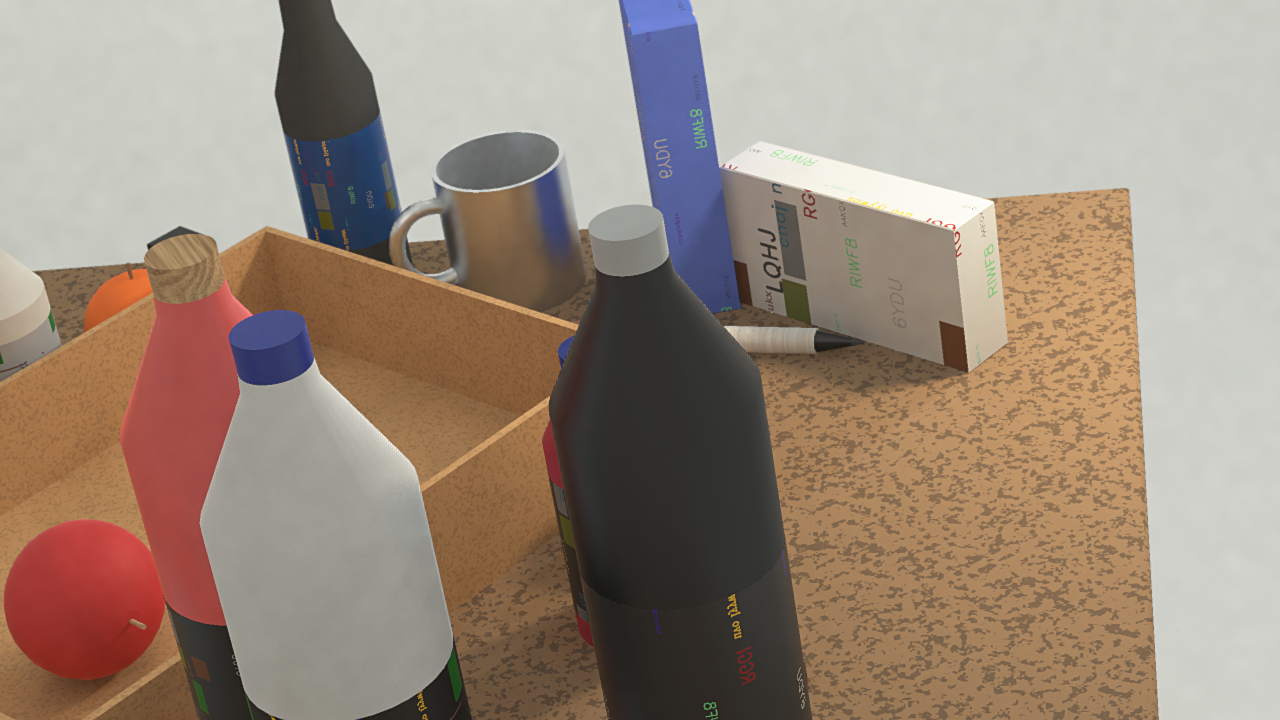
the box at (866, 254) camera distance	5.3 ft
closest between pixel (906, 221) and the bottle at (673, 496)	the bottle at (673, 496)
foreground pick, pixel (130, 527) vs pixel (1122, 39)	pixel (130, 527)
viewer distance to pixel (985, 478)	4.9 ft
